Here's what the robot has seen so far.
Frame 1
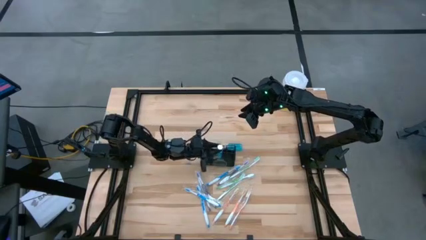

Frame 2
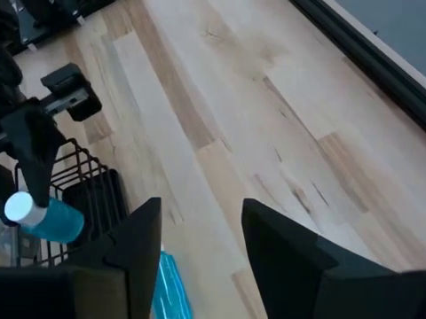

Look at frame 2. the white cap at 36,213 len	0.029 m
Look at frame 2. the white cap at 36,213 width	0.019 m
